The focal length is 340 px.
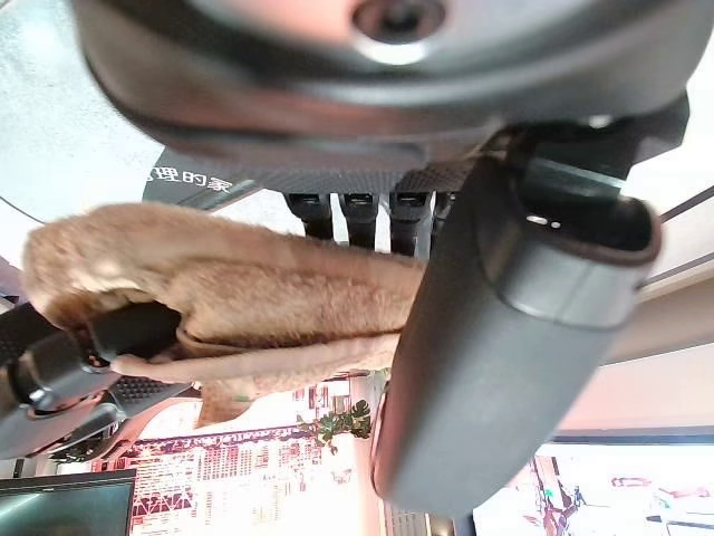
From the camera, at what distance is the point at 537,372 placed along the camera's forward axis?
66 millimetres

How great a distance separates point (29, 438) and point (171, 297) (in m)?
0.147

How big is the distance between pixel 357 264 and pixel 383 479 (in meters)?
0.073

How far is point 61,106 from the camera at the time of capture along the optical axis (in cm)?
73.3

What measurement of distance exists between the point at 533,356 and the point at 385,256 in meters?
0.075

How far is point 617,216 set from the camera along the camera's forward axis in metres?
0.056

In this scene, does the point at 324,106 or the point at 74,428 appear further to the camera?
the point at 74,428

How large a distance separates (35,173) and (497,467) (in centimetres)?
129.4

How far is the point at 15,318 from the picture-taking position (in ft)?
0.683

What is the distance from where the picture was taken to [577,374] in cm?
6.6

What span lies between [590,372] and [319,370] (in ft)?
0.281

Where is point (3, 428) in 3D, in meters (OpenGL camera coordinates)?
(-0.187, -0.073, -0.167)

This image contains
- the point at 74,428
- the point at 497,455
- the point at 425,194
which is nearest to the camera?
the point at 497,455

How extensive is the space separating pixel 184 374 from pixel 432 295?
0.324ft

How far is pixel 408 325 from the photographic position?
0.084 meters

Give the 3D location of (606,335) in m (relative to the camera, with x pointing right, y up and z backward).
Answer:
(0.042, -0.009, -0.062)

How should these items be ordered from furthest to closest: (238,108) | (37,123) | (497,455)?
(37,123)
(497,455)
(238,108)

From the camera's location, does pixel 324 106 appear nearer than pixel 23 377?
Yes

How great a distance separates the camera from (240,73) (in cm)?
4.8

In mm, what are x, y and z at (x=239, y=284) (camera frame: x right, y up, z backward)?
(-47, 0, -120)

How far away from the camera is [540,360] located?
0.064m

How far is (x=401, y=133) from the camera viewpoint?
5.5cm
